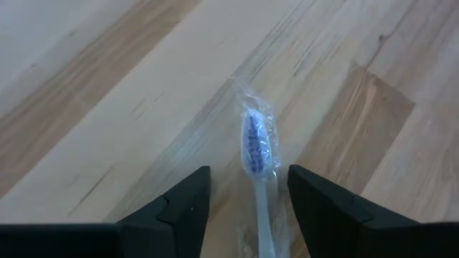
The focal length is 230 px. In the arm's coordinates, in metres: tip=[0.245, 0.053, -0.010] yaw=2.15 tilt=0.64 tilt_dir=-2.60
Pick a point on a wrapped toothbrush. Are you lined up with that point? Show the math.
Wrapped toothbrush: pixel (256, 153)
Where the gripper would land if it went straight down: (252, 171)
Offset right in the picture ≈ 0.000 m
Offset up in the picture ≈ 0.006 m
Picture right, in the arm's axes = (cos(yaw), sin(yaw)) = (cos(2.15), sin(2.15)) = (-0.547, 0.837)
Picture up, in the arm's axes = (-sin(yaw), cos(yaw)) = (-0.837, -0.547)
Move = offset right · picture right + offset up · picture up = 0.000 · (-0.547, 0.837) + 0.006 · (-0.837, -0.547) = (-0.005, -0.003) m
Target = tip + move = (0.245, 0.053) + (-0.005, -0.003) = (0.240, 0.050) m
Length of the move = √((-0.005)² + (-0.003)²) = 0.006 m
Lined up (within 0.02 m)? 0.006 < 0.02, so yes
